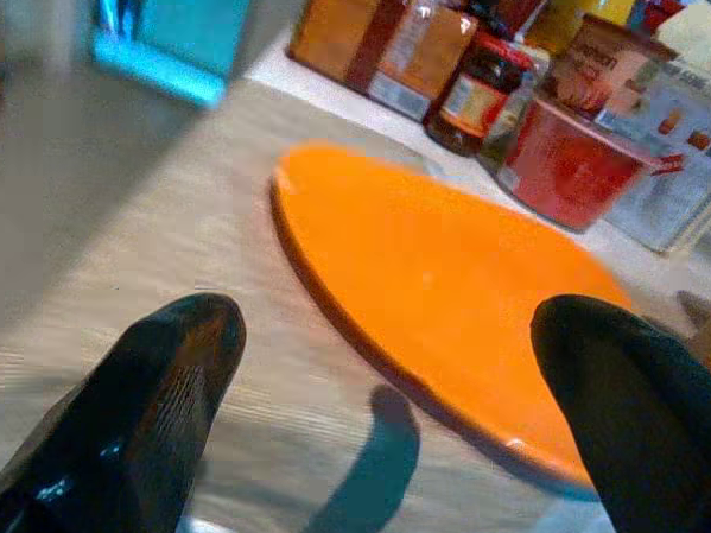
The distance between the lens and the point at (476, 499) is 0.164 meters.
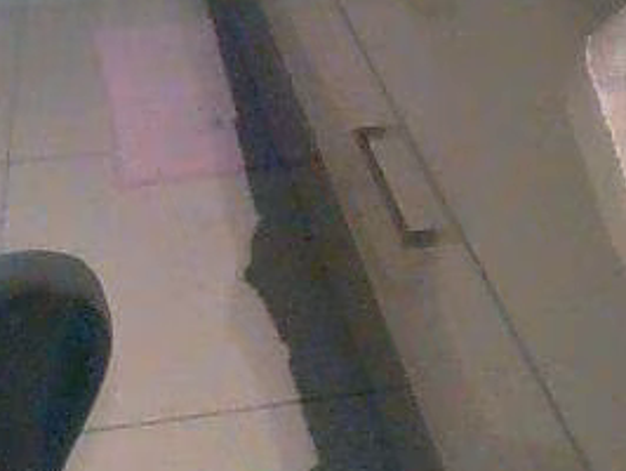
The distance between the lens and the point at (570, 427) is 0.610 meters.
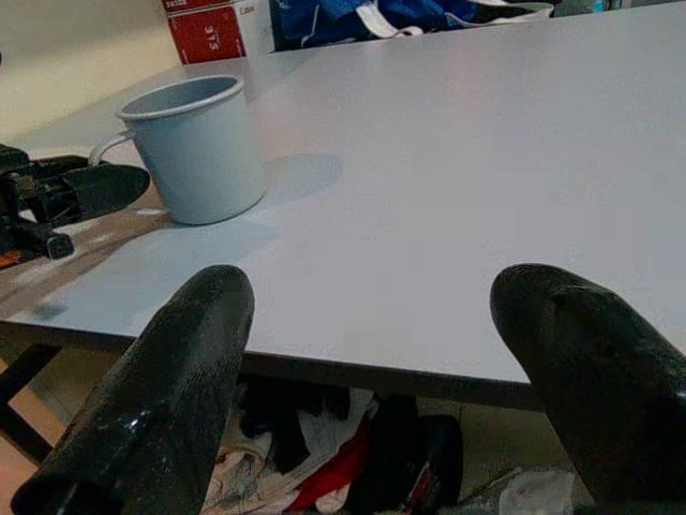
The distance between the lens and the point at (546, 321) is 0.081 meters.
